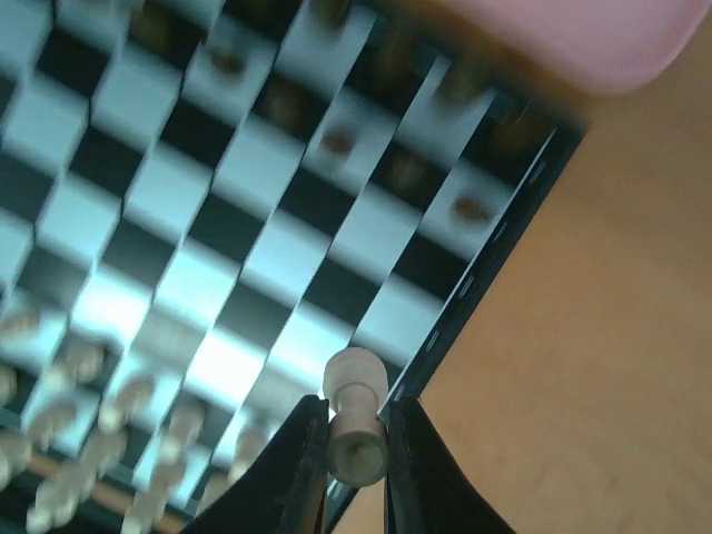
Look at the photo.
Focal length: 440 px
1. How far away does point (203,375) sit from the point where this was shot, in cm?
I'd say 22.0 centimeters.
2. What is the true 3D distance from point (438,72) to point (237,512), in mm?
~195 millimeters
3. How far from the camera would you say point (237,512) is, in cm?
It's roughly 5.2 centimeters from the lens.
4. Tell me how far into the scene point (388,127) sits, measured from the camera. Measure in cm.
20.2 centimeters or so.
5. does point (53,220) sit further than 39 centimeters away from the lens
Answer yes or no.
no
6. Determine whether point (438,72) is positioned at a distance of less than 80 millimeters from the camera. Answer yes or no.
no
